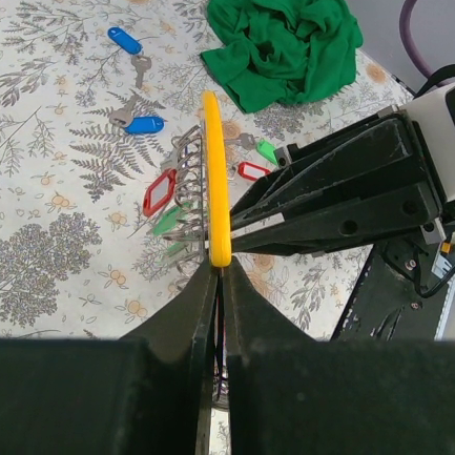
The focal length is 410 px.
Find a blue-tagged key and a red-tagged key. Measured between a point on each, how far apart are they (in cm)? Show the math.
Blue-tagged key: at (126, 42), depth ≈ 51.6 cm
Red-tagged key: at (248, 170), depth ≈ 51.2 cm
Gap across the image ≈ 22.4 cm
Depth gap = 51.6 − 51.2 = 0.4 cm
Total distance = √(gap across the image² + depth gap²) = √(22.4² + 0.4²) = 22.4 cm
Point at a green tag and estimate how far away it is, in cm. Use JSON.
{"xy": [266, 149], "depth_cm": 53.2}
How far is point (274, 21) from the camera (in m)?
0.590
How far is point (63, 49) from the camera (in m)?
0.483
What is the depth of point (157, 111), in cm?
49.7
